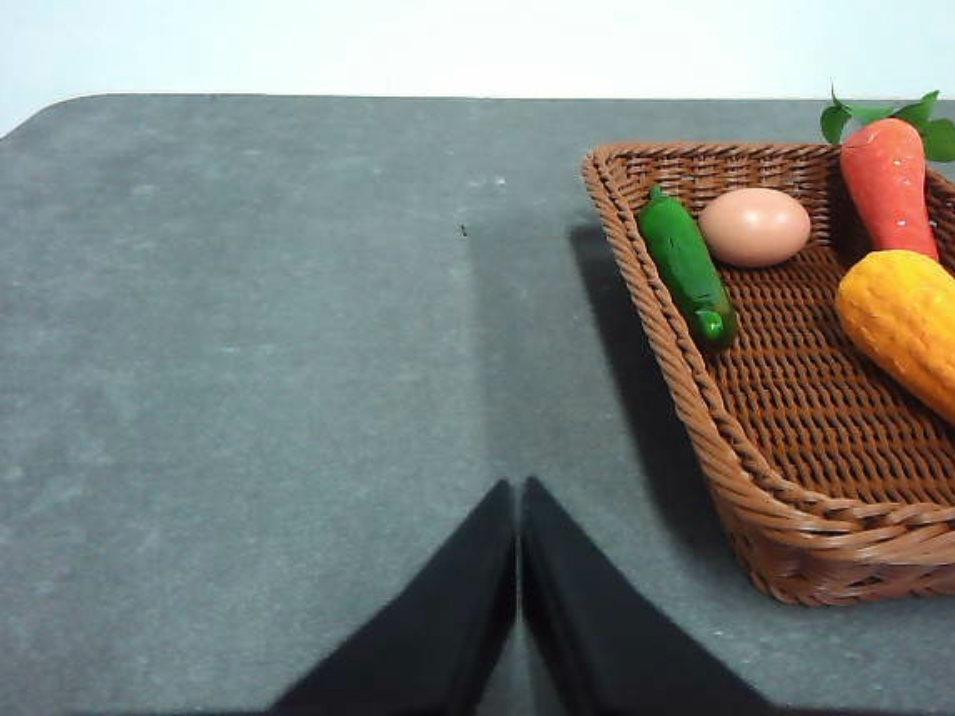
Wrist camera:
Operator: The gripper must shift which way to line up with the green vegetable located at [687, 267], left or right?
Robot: right
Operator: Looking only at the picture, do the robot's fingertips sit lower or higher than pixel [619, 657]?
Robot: higher
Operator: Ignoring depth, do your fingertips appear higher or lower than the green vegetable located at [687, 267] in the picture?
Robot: lower
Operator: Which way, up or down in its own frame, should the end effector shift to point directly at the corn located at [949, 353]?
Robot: down
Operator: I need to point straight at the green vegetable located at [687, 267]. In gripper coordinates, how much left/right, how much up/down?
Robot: 80 mm to the right, 34 mm down
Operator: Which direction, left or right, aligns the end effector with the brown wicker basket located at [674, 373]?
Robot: right
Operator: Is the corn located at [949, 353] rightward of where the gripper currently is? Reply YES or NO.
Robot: YES
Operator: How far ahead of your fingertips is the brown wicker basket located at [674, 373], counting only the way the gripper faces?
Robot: 123 mm
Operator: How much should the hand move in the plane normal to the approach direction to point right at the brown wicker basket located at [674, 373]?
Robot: 50 mm to the right, 34 mm down
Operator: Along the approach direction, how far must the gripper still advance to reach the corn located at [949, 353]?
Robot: 170 mm
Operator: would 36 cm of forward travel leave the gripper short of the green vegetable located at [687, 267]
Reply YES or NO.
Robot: NO
